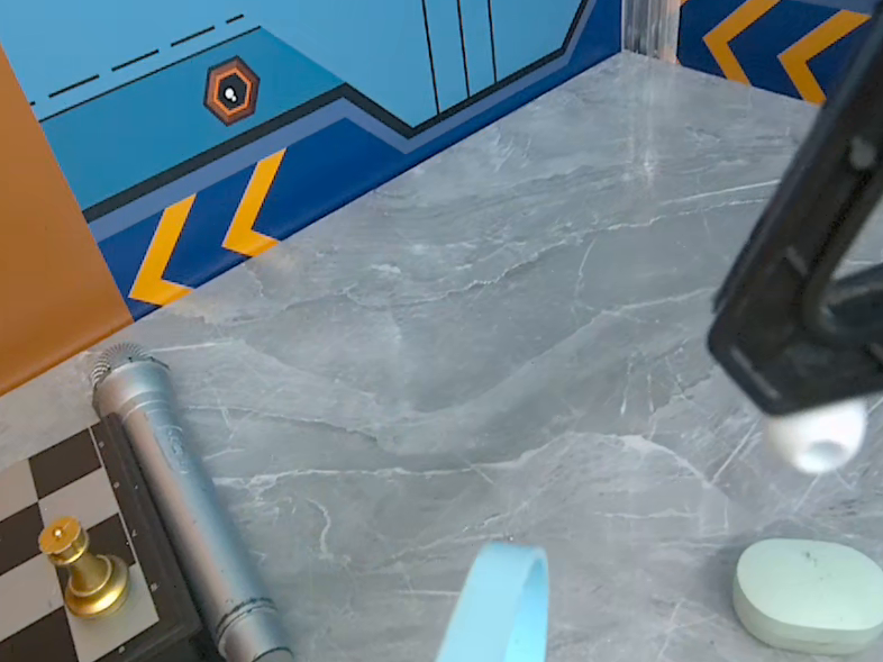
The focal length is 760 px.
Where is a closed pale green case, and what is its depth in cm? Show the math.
Position in the image: (812, 596)
Endpoints: (804, 653), (820, 541)
Size in pixels = √((820 − 804)² + (653 − 541)²) = 113 px
Real size ≈ 4.5 cm
Distance from the camera = focal length × real size ÷ size in pixels = 760 × 4.5 ÷ 113 = 30.3 cm
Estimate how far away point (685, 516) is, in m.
0.379
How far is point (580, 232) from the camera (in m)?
0.561
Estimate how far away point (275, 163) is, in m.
0.621
